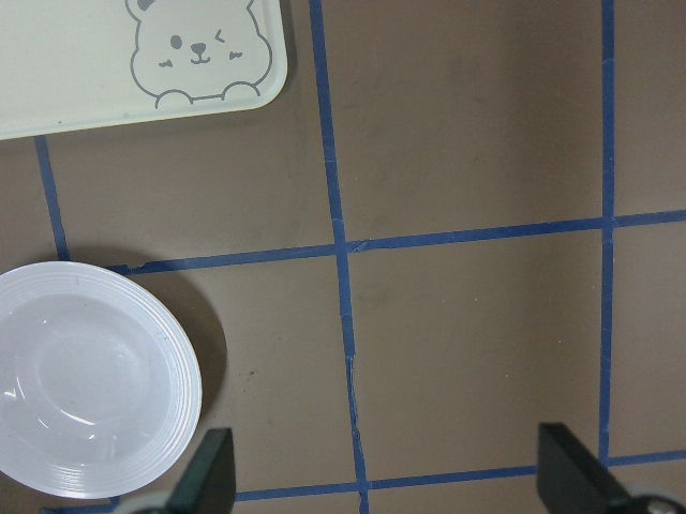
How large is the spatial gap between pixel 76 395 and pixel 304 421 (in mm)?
214

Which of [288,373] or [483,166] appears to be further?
[288,373]

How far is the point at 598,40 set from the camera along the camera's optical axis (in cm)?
40.9

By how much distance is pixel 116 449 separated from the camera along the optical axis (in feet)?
1.515

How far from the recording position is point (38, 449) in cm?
45.7

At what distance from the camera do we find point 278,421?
0.479 m

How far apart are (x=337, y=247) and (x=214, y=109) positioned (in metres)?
0.156

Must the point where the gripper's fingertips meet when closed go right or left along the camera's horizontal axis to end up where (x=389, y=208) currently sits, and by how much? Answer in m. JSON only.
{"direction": "right", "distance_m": 0.027}

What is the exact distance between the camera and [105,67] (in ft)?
1.342

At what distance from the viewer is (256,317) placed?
1.499 feet

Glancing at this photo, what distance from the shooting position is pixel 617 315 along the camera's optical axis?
45.9cm

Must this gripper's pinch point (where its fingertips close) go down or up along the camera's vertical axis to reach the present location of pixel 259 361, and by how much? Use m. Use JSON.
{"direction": "down", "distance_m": 0.040}

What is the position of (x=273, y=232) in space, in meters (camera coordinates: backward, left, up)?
(-0.441, 0.063, 0.021)

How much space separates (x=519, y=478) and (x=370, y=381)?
182 mm

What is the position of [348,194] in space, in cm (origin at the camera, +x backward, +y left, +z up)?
(-43.4, -0.3, 5.5)

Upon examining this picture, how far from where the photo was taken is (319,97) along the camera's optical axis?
417 millimetres

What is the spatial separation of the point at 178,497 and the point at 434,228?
35.8 cm

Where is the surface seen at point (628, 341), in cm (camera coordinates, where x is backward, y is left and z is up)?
(-46.4, -26.5, -7.9)

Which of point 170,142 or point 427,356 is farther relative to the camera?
point 427,356

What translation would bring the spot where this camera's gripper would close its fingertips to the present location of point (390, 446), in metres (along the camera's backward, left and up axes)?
(-0.325, -0.032, -0.126)

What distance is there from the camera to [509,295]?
0.454m

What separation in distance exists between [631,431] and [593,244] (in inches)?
7.64

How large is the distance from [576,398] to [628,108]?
0.880ft

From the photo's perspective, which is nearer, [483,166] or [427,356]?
[483,166]

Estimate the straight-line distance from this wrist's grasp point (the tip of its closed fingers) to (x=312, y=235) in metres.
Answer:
0.295
